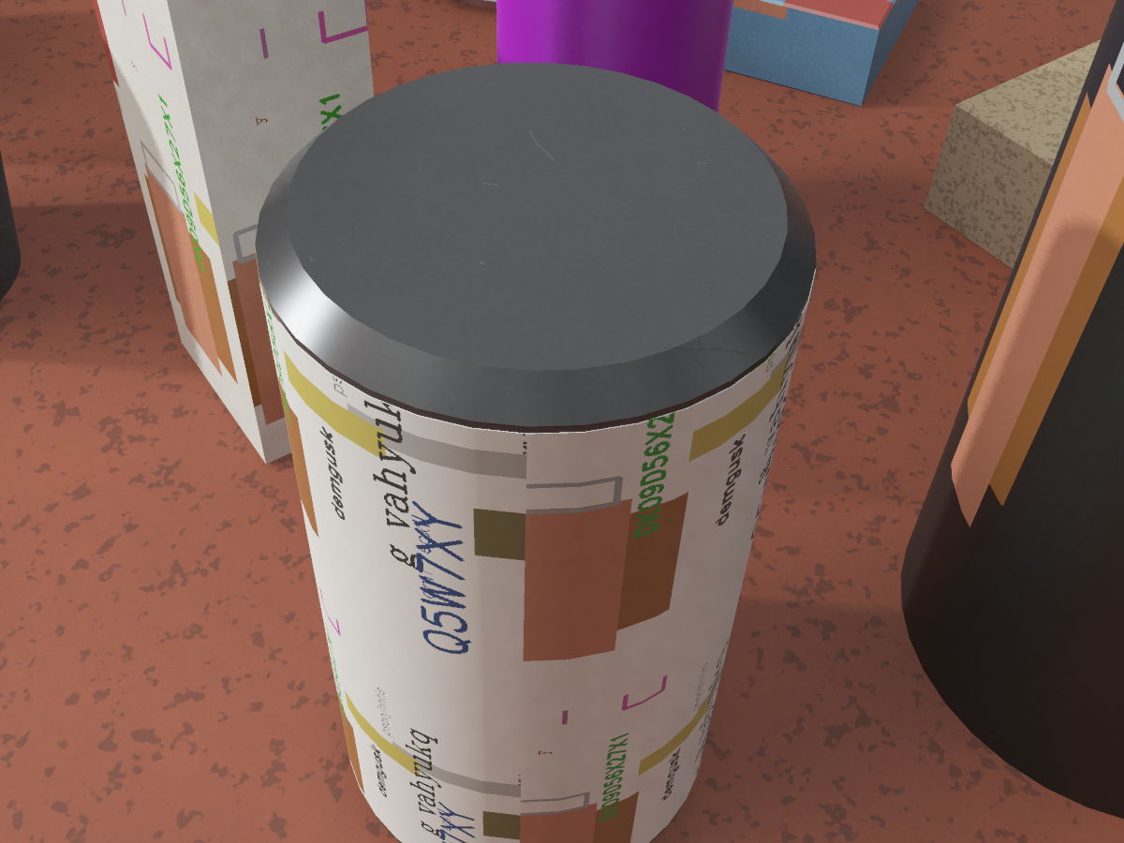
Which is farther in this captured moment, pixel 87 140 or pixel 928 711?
pixel 87 140

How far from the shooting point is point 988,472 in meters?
0.210

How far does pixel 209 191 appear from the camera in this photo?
0.222 metres

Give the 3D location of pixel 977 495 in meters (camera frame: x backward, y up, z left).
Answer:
(-0.215, -0.013, -0.071)

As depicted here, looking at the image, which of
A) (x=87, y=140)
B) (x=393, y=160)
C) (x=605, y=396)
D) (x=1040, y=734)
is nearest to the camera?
(x=605, y=396)

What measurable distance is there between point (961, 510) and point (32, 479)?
0.631ft

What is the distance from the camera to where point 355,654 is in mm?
177

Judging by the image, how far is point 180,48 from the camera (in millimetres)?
202

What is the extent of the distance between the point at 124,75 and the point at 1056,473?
18.2cm

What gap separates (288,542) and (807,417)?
12.1 cm

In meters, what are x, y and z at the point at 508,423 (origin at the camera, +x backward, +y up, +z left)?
(-0.126, 0.000, 0.005)

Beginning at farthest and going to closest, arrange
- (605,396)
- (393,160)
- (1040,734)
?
(1040,734) → (393,160) → (605,396)

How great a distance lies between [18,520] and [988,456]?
19.4 cm

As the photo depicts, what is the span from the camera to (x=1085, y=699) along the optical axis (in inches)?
8.26

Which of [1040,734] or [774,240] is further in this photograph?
[1040,734]

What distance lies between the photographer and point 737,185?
0.148 metres

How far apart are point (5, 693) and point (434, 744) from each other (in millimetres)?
104

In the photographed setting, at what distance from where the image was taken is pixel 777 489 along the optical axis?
0.907 ft

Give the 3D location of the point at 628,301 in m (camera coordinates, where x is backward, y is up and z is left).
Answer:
(-0.134, 0.013, -0.007)

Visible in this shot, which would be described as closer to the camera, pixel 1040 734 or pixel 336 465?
pixel 336 465

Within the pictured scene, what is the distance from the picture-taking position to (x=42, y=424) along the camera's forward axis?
0.282 m

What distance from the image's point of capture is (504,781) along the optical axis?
0.182m

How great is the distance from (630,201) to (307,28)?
9.4 cm
